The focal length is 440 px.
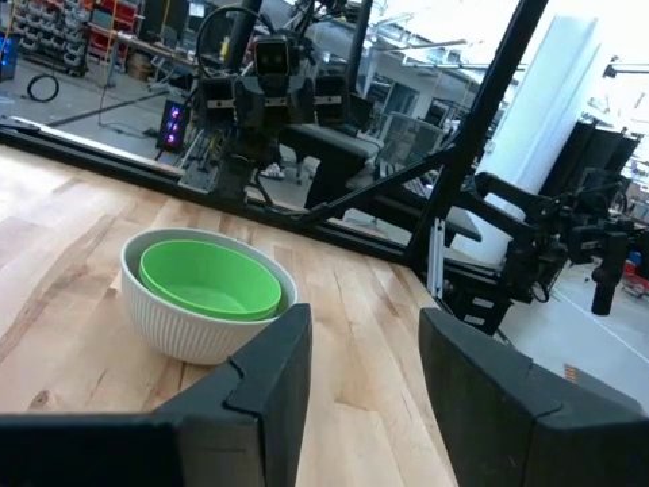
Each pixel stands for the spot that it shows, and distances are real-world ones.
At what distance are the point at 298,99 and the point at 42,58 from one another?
4.274 meters

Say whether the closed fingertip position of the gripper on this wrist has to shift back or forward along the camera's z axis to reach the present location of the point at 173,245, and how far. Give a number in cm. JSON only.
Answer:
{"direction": "forward", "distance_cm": 30.0}

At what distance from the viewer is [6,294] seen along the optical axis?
1.198 feet

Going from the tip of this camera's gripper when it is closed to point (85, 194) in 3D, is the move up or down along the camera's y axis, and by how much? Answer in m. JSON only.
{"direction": "up", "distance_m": 0.088}

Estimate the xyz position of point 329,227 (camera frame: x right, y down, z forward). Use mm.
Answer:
(9, -29, 826)

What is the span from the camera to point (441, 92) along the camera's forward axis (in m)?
4.126

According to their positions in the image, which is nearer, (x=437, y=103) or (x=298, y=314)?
(x=298, y=314)

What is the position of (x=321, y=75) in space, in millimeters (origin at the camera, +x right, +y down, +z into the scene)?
(-4, -215, 562)

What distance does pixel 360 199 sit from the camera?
801 millimetres

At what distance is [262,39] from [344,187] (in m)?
0.562

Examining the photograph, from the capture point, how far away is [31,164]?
625 mm

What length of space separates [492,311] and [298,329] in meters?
0.863

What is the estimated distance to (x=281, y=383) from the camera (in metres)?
0.069

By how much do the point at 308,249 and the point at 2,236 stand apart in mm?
425

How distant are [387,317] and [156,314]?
36.1 cm

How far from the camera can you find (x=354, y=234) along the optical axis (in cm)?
83.4

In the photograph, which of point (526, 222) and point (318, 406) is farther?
point (526, 222)

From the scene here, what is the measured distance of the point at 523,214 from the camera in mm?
877

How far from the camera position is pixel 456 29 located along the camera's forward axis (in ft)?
13.062

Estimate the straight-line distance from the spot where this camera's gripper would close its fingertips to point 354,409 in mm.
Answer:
317

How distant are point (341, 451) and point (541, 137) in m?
3.439

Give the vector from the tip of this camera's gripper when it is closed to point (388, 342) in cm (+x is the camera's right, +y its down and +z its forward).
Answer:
(6.9, 10.3, 43.2)

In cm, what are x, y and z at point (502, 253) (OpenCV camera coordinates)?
(38.7, 2.2, 94.7)

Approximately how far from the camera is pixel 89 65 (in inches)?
154.07

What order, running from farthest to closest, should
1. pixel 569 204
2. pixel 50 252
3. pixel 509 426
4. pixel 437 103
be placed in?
1. pixel 437 103
2. pixel 569 204
3. pixel 50 252
4. pixel 509 426

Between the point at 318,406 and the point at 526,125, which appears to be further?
the point at 526,125

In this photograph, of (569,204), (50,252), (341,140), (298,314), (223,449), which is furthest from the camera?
(341,140)
